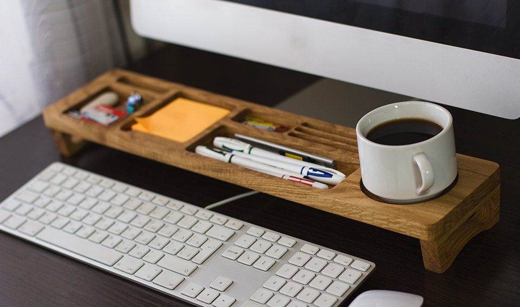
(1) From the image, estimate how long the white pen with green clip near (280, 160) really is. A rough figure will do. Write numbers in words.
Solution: Thirteen centimetres.
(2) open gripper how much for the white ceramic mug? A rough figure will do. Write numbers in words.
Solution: Nine centimetres.
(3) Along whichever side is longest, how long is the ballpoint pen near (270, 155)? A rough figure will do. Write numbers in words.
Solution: Thirteen centimetres.
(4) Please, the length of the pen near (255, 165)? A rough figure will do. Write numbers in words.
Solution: Thirteen centimetres.
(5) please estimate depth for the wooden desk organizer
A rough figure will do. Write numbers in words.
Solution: Eighty-nine centimetres.
